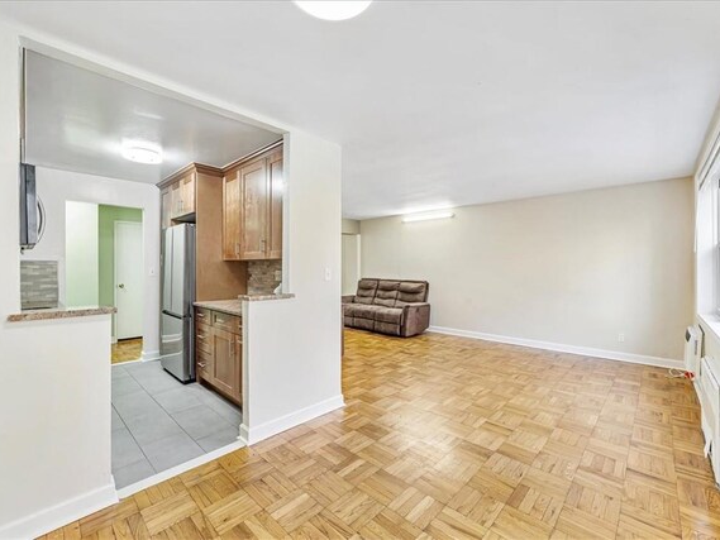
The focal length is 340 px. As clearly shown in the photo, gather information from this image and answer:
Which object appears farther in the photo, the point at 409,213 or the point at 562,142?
the point at 409,213

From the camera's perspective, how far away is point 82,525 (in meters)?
1.61

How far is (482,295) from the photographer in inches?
225

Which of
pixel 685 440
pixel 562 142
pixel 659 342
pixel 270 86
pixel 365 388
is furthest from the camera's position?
pixel 659 342

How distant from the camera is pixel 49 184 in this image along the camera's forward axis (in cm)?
379

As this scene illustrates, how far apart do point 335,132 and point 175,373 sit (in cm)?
305

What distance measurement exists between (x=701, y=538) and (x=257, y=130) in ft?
11.4

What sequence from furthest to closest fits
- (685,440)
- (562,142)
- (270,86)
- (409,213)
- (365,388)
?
(409,213), (365,388), (562,142), (685,440), (270,86)

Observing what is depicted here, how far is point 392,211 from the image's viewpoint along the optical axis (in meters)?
6.57

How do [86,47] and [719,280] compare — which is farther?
[719,280]

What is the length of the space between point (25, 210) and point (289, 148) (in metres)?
1.58

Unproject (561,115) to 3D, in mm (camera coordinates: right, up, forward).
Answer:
(1411, 1083, 2383)

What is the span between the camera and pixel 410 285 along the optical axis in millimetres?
6506

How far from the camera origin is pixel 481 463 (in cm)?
214

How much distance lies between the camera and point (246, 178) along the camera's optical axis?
3.39m

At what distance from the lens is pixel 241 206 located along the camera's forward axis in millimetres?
3473

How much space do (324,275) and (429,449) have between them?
1.51m

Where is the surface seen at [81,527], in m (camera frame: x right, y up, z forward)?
(-1.30, -1.21, 1.59)

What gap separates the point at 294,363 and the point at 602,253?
4298mm

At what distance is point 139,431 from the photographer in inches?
100

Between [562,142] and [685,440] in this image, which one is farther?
[562,142]

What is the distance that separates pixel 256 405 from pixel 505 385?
8.26ft

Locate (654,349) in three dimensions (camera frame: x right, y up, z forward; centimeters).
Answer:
(362, -98, 417)
